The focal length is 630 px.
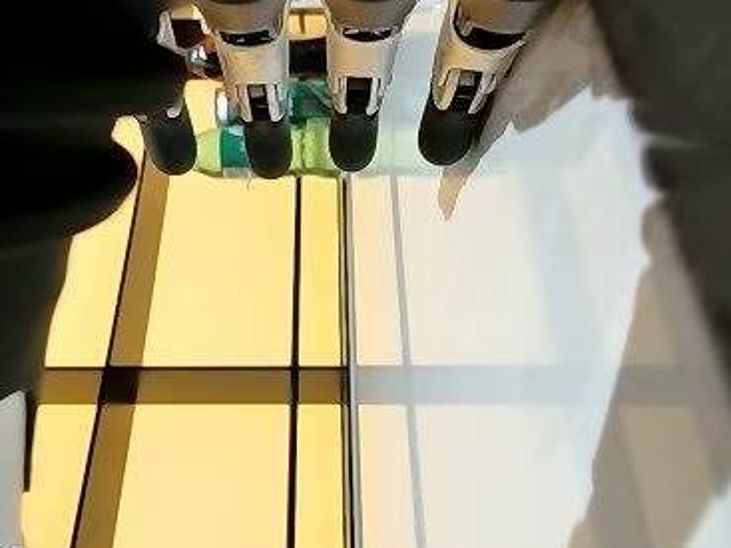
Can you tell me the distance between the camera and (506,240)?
0.138m

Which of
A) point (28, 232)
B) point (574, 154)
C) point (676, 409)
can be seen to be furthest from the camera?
point (574, 154)

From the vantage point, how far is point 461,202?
0.571ft

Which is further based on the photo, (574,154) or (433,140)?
(433,140)

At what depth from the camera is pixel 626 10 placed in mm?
99

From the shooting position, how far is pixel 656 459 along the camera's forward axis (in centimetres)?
7.9

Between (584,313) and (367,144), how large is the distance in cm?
8.1

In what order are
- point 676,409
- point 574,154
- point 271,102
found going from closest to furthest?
point 676,409, point 574,154, point 271,102

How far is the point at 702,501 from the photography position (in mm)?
70

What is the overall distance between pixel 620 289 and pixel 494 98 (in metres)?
0.064

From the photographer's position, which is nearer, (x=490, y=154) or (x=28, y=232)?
(x=28, y=232)

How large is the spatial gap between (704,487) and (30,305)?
72 mm

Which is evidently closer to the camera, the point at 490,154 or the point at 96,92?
the point at 96,92

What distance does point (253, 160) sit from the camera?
170mm

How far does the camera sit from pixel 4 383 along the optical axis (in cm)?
6.0

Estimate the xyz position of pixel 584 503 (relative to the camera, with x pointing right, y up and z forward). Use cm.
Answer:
(3.2, -3.4, 9.5)

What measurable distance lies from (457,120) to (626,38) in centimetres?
5.0

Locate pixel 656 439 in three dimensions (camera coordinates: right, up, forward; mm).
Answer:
(34, -20, 79)

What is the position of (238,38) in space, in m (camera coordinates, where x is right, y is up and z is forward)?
(-0.026, 0.046, 0.128)

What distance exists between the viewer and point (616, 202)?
95 mm

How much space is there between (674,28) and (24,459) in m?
0.096

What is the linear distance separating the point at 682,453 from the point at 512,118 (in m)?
0.077

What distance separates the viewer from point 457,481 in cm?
15.7
